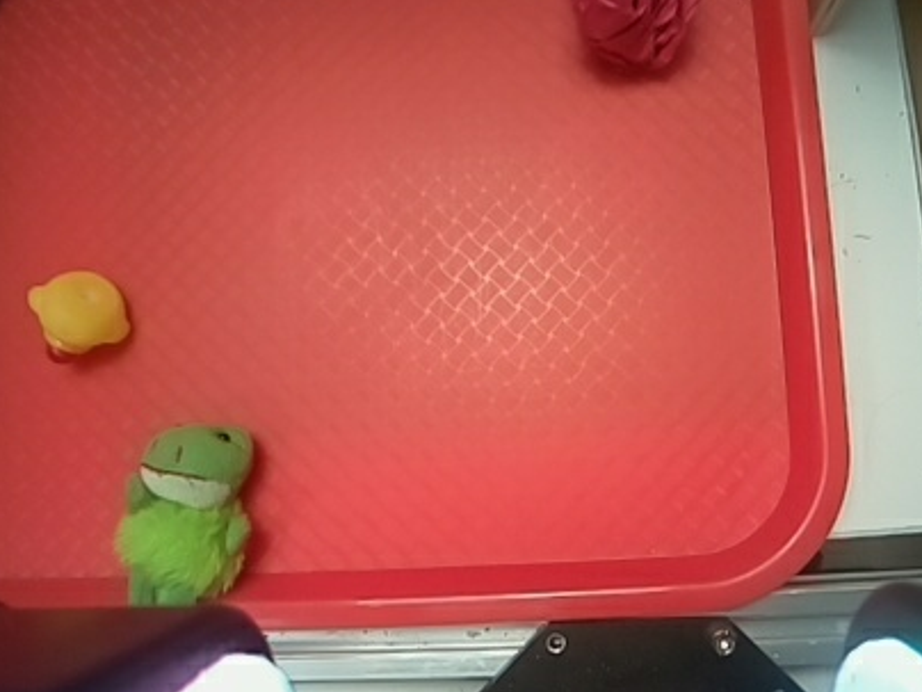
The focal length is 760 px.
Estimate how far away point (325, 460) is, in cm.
31.4
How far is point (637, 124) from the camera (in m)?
0.33
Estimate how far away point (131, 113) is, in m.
0.33
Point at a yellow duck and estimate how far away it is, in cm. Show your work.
Position in the image: (81, 314)
Opposite edges: (40, 325), (124, 297)
Apparent size = √((124 − 40)² + (325 − 297)²) = 89 px
True size ≈ 3.5 cm
Distance = focal length × true size ÷ apparent size = 760 × 3.5 ÷ 89 = 29.9 cm
